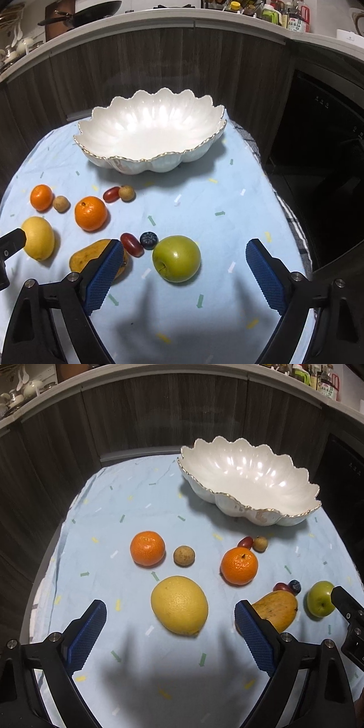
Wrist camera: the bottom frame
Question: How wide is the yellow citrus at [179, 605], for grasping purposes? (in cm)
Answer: approx. 6.0 centimetres

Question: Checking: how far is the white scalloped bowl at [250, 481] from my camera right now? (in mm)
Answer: approx. 330 millimetres

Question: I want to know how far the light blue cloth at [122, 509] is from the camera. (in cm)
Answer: approx. 29.1 centimetres

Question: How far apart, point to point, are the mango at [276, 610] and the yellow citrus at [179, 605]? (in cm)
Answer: approx. 10.4 centimetres

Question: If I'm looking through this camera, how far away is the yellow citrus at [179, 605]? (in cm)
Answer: approx. 14.7 centimetres

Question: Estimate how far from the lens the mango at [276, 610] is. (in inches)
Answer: approx. 5.8 inches

